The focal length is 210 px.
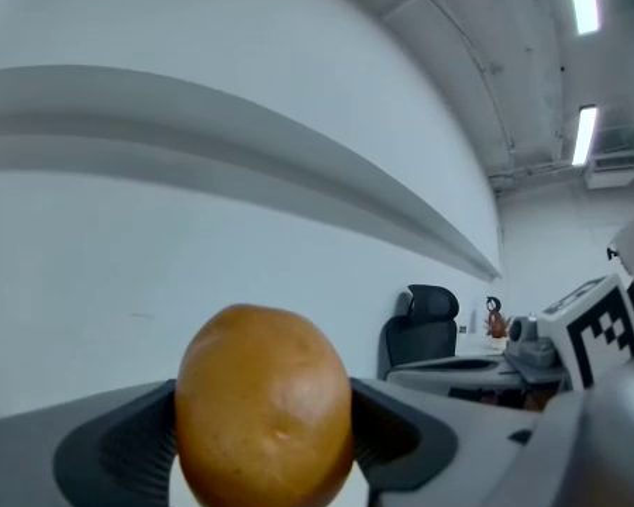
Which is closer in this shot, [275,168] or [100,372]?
[100,372]

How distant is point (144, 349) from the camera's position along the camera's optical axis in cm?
31.6

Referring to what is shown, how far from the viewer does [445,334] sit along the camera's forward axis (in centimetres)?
101.8

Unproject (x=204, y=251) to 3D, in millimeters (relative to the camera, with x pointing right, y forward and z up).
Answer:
(-249, 432, 9)

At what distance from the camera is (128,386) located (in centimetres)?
27.6

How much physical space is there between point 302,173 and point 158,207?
0.426 m

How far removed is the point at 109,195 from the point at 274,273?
0.432 m

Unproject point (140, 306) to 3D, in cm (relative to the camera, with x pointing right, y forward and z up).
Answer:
(-35.3, 32.6, -10.2)

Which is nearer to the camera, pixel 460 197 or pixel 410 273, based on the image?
pixel 410 273

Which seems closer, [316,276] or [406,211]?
[316,276]

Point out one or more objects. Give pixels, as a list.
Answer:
- food (265, 410)

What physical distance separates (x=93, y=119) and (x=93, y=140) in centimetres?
6.0

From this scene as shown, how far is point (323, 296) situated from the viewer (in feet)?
2.147

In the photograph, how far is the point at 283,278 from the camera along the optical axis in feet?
1.857

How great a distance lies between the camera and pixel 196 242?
42.2 cm

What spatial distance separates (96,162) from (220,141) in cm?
30.1

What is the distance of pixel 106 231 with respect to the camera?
296 millimetres

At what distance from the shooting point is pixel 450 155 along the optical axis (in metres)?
1.276
